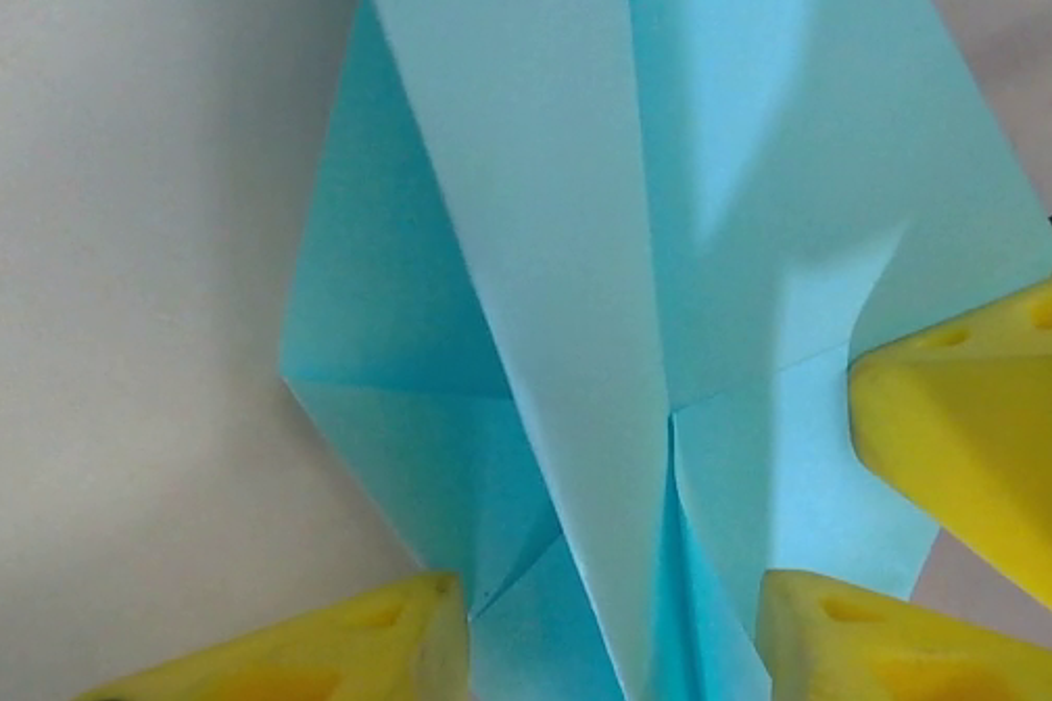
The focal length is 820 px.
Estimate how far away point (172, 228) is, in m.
0.081
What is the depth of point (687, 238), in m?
0.095
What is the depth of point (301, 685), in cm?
7.1
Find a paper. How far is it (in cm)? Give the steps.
Pixel: (668, 151)
Edges: (292, 298), (952, 312)
Span in pixels = √((952 − 292)² + (312 − 298)²) = 660 px
Real span ≈ 7.8 cm
Depth = focal length × real span / span in pixels = 820 × 7.8 / 660 = 9.7 cm
